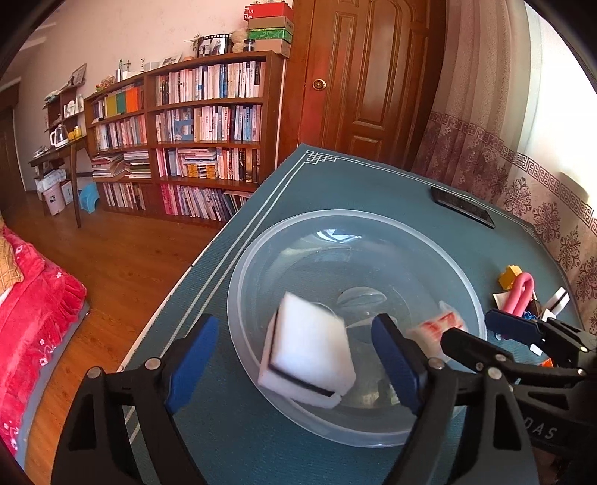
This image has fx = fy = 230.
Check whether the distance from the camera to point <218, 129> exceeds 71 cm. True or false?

true

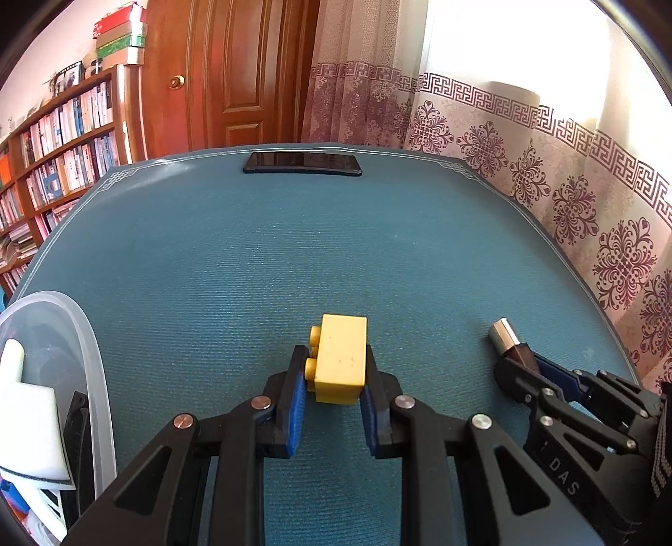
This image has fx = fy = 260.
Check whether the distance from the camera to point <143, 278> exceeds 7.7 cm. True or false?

true

